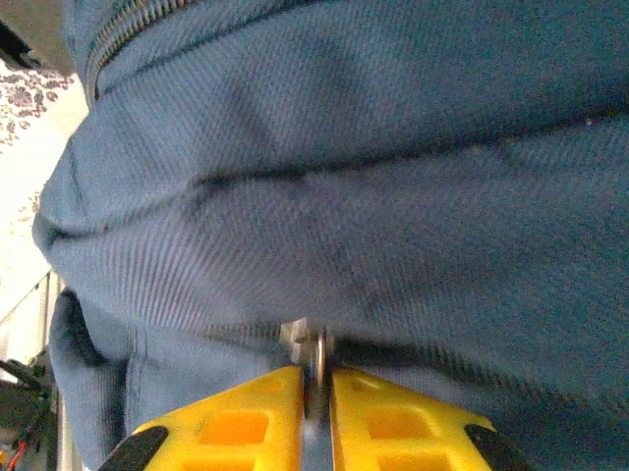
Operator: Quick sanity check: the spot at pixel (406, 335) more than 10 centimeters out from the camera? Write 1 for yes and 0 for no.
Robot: 0
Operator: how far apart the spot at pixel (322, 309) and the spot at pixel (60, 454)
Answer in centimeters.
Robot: 47.0 centimeters.
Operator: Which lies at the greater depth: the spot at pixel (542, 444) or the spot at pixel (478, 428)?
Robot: The spot at pixel (542, 444).
